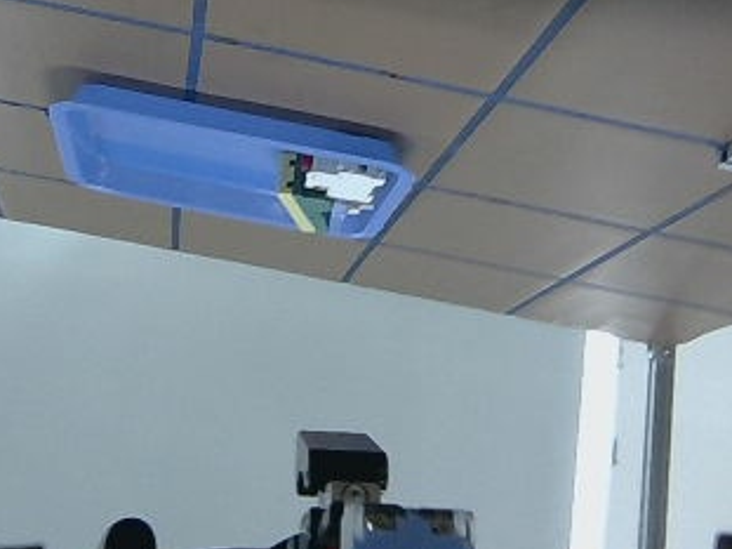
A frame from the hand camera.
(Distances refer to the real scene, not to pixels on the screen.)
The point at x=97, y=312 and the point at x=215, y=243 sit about 108 cm from each other.
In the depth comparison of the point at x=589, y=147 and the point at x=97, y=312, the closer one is the point at x=589, y=147.
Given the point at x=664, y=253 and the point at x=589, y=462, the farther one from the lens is the point at x=589, y=462.
